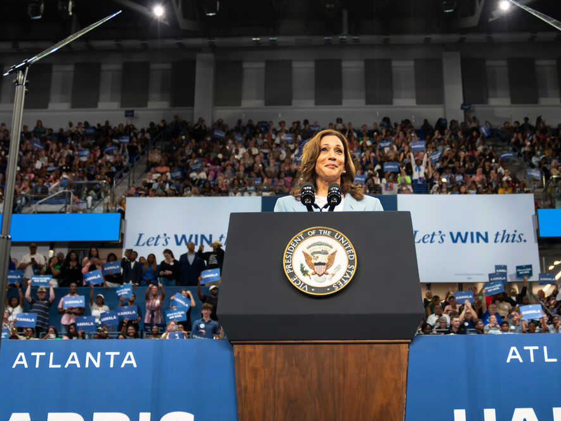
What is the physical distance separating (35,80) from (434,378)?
84.6 feet

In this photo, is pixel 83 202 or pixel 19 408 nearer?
pixel 19 408

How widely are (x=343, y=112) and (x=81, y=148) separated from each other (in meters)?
9.08

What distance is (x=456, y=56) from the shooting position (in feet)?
84.9

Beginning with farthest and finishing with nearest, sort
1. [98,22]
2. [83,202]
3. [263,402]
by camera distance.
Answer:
[83,202], [98,22], [263,402]

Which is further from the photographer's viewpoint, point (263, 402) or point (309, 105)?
point (309, 105)

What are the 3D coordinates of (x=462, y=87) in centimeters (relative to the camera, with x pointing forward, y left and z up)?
(2553, -649, 437)

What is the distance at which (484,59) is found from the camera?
85.3ft

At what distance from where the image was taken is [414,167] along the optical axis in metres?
20.1

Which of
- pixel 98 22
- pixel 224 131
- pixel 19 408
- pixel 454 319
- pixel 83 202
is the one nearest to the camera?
pixel 19 408

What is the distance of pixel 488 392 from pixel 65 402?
239 cm

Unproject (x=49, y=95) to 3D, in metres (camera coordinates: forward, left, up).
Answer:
(26.96, 8.40, 4.17)

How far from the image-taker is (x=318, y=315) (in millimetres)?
3300

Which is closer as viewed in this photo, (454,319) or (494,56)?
(454,319)

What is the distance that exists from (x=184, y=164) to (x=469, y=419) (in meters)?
18.7

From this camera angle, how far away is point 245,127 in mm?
24446

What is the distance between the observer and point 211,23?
26210 millimetres

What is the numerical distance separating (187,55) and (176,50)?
18.0 inches

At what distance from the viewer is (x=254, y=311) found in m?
3.32

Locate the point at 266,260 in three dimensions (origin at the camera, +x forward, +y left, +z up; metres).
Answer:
(3.41, 0.07, -0.24)

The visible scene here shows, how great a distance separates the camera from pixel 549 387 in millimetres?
3920

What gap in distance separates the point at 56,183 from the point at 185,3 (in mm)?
9943

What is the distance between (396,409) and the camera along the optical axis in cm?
338
